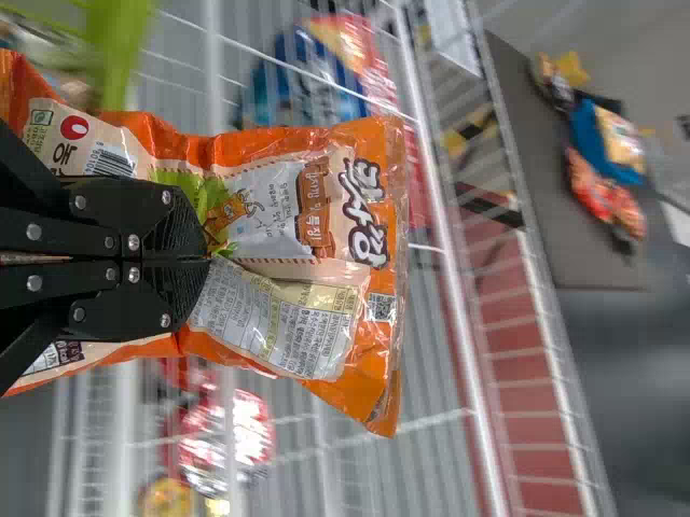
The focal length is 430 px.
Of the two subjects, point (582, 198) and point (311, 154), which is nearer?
point (311, 154)

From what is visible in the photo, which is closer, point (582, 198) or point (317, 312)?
point (317, 312)

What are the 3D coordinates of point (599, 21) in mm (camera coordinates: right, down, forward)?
(842, -795, 1416)

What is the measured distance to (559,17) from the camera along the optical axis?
1.46m

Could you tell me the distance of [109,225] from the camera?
0.422ft

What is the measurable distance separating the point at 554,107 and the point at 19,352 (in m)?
1.52

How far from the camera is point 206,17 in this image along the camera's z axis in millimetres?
342

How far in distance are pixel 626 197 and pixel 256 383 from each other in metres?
1.32

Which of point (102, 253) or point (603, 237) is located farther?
point (603, 237)

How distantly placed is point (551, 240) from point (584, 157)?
1.535 ft

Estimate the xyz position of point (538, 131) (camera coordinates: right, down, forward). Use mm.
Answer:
(538, -356, 1205)

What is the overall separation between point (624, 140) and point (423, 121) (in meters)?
1.14

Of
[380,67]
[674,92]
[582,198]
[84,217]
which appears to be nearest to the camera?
[84,217]

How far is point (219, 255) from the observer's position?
0.18m

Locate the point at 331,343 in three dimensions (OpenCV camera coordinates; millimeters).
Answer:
(-7, 35, 170)

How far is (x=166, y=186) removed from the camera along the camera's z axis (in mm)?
152

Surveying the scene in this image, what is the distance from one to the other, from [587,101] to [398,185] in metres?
1.45

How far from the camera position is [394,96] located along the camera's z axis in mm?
500

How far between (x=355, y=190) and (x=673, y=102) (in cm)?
206.0

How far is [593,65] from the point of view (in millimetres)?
1508

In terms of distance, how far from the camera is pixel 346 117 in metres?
0.46

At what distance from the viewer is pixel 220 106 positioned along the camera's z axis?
322 millimetres

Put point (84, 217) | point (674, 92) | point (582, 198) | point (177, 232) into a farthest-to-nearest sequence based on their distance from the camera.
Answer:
point (674, 92)
point (582, 198)
point (177, 232)
point (84, 217)
